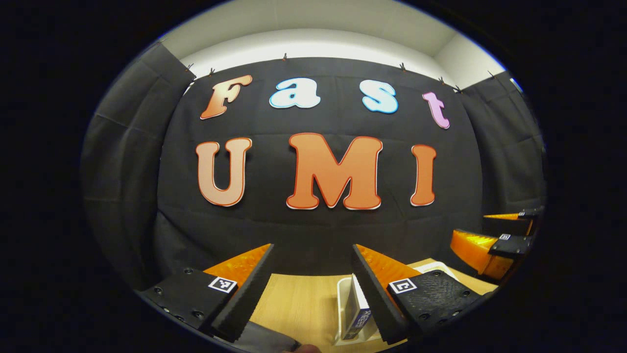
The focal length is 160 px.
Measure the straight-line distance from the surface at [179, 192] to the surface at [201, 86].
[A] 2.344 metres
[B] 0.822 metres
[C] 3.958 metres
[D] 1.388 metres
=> B
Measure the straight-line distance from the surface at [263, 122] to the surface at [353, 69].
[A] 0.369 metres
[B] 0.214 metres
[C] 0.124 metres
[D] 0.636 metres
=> D
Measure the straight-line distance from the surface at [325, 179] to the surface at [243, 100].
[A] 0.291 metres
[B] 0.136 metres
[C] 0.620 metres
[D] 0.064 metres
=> C
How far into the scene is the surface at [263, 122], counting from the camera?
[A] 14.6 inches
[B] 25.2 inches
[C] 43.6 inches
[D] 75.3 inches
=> B
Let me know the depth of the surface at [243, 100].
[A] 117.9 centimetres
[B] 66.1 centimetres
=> B
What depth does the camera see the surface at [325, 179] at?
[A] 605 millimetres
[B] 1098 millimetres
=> A
